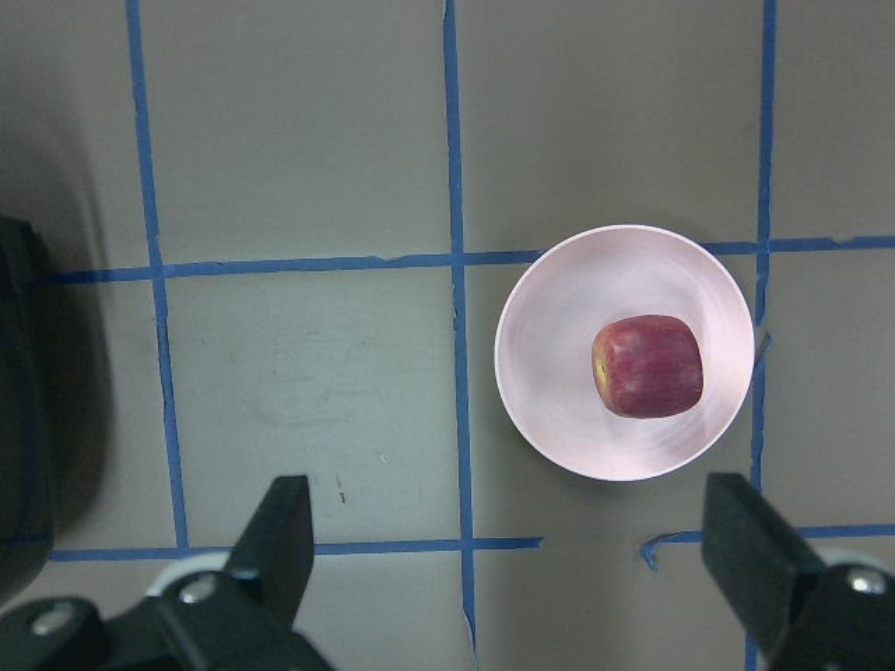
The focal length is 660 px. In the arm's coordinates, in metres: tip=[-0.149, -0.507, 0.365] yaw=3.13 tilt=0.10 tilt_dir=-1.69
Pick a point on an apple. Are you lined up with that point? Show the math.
Apple: at (645, 357)
Going straight down, the gripper lands at: (479, 333)
Offset right in the picture: about 0.110 m
Offset up in the picture: about -0.010 m
Picture right, in the arm's axes = (cos(yaw), sin(yaw)) = (cos(3.13), sin(3.13)) = (-1.000, 0.012)
Picture up, in the arm's axes = (-sin(yaw), cos(yaw)) = (-0.012, -1.000)
Move = offset right * picture right + offset up * picture up = 0.110 * (-1.000, 0.012) + (-0.010) * (-0.012, -1.000) = (-0.110, 0.011) m
Goal = tip + move = (-0.149, -0.507) + (-0.110, 0.011) = (-0.259, -0.496) m
Length of the move = sqrt((-0.110)^2 + 0.011^2) = 0.111 m
Lined up (within 0.02 m)? 0.111 >= 0.02, so no
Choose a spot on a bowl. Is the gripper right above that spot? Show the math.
Bowl: at (604, 276)
Going straight down, the gripper lands at: (479, 333)
Offset right in the picture: about 0.096 m
Offset up in the picture: about 0.044 m
Picture right, in the arm's axes = (cos(yaw), sin(yaw)) = (cos(3.13), sin(3.13)) = (-1.000, 0.012)
Picture up, in the arm's axes = (-sin(yaw), cos(yaw)) = (-0.012, -1.000)
Move = offset right * picture right + offset up * picture up = 0.096 * (-1.000, 0.012) + 0.044 * (-0.012, -1.000) = (-0.097, -0.043) m
Goal = tip + move = (-0.149, -0.507) + (-0.097, -0.043) = (-0.246, -0.550) m
Length of the move = sqrt((-0.097)^2 + (-0.043)^2) = 0.106 m
Lined up (within 0.02 m)? 0.106 >= 0.02, so no
